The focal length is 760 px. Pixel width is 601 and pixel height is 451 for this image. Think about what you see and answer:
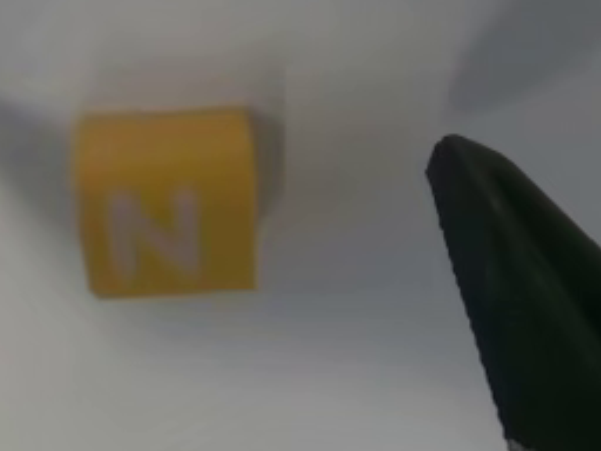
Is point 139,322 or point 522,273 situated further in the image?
point 139,322

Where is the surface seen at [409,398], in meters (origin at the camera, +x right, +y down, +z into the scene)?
(0.024, 0.039, 0.185)

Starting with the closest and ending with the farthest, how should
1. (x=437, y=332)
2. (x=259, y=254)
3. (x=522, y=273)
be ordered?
(x=522, y=273) < (x=259, y=254) < (x=437, y=332)

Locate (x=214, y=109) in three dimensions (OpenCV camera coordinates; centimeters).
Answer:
(-1.5, -2.0, 13.1)

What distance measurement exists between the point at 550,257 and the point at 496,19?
4.2 centimetres

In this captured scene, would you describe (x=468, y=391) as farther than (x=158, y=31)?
Yes

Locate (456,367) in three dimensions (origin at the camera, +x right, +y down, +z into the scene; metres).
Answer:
(0.033, 0.031, 0.181)

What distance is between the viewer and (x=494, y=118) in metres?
0.142

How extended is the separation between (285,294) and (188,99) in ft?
0.162

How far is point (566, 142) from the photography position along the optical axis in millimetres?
147

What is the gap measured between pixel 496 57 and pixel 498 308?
0.044m

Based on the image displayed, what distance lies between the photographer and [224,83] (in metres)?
0.128

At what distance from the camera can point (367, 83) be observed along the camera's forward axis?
0.437 feet

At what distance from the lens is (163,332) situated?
16.1 cm

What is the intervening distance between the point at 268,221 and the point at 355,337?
0.037 metres

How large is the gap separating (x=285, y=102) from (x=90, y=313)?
6.1 centimetres

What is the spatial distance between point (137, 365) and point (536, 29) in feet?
0.334

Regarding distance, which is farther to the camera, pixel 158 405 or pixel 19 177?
pixel 158 405

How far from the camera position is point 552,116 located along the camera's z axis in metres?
0.144

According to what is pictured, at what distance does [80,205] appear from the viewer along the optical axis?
0.118 m

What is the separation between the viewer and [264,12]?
0.400ft

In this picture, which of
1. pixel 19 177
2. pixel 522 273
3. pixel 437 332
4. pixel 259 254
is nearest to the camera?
pixel 522 273

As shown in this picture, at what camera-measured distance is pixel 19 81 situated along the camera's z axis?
12.1cm
